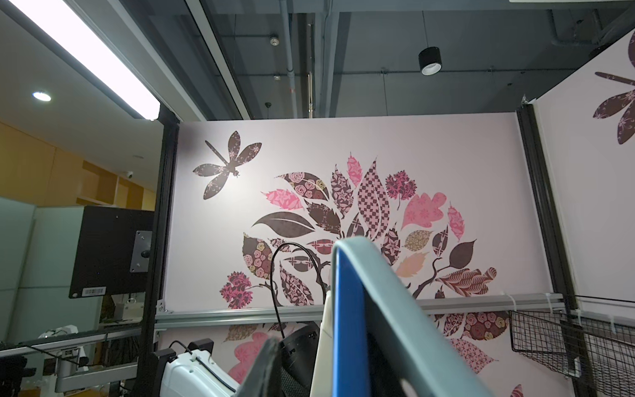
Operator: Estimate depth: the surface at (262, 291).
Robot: Estimated at 29.0 inches.
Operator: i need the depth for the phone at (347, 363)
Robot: Depth: 2.9 inches.
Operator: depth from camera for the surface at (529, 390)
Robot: About 27.4 inches.
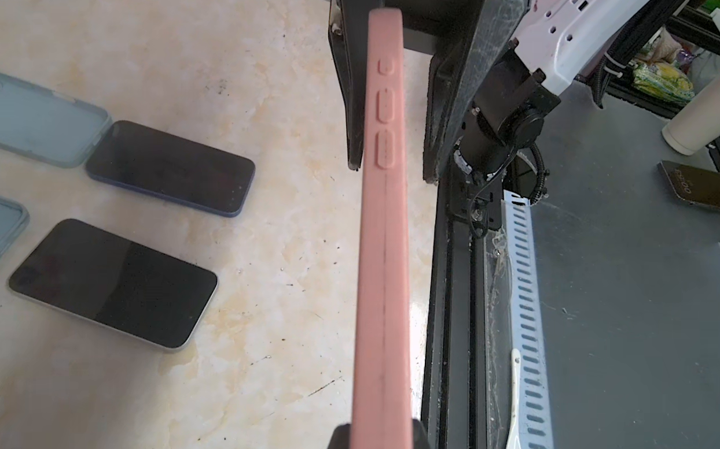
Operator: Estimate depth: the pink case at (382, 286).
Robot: Estimated at 3.1 inches.
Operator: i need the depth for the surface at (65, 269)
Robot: Depth: 12.9 inches.
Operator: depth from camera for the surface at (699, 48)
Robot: About 38.4 inches.
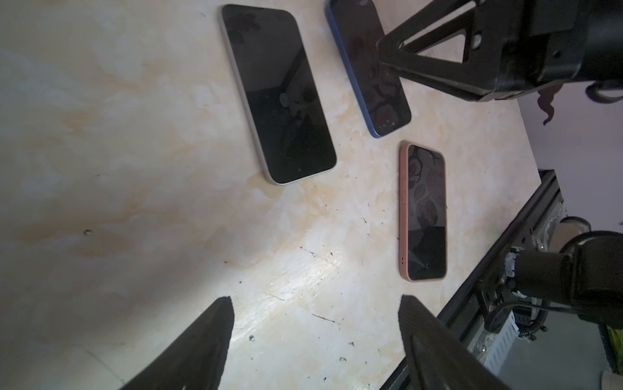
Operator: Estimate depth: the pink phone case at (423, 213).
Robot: Estimated at 10.4 inches.
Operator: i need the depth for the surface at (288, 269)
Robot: Depth: 7.3 inches.
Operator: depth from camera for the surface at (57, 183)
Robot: About 4.9 inches.
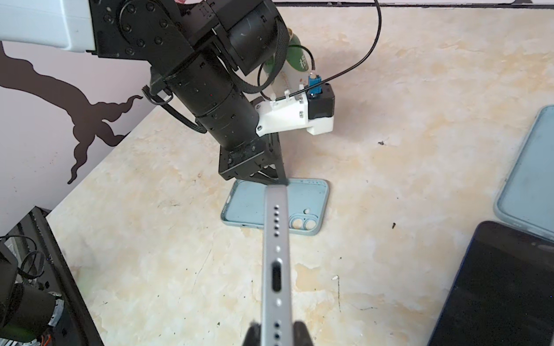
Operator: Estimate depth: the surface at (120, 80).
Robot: Estimated at 27.9 inches.
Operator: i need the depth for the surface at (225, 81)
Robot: Depth: 12.1 inches.
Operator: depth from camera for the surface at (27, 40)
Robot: About 8.9 inches.
